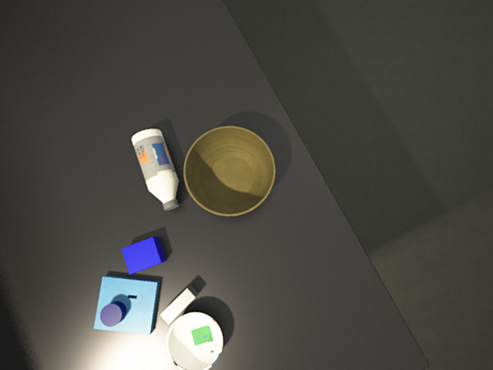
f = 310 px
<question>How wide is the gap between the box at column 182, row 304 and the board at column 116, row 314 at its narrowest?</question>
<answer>0.7 inches</answer>
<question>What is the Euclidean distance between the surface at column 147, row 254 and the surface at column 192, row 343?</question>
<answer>7.8 inches</answer>
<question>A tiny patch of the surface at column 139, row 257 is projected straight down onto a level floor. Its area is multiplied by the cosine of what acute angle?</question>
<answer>0 degrees</answer>
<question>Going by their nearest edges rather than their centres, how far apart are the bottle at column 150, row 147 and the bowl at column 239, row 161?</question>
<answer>1.1 inches</answer>
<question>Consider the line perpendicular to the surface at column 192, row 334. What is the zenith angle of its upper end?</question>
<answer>0 degrees</answer>
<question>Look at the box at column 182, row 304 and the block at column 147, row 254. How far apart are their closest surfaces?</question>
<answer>2.8 inches</answer>
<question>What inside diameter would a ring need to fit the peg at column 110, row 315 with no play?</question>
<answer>1.6 inches</answer>
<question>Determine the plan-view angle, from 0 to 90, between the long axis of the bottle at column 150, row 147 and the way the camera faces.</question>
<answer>19 degrees</answer>
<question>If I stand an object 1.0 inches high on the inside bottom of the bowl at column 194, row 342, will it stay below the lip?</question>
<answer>yes</answer>
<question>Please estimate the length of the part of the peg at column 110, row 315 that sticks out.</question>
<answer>1.0 inches</answer>
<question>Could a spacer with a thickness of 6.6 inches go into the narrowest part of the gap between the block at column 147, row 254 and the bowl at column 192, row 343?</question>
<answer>no</answer>
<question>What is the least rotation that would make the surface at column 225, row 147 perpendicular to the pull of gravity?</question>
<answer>49 degrees</answer>
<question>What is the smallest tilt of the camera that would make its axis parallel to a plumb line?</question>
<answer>9 degrees</answer>
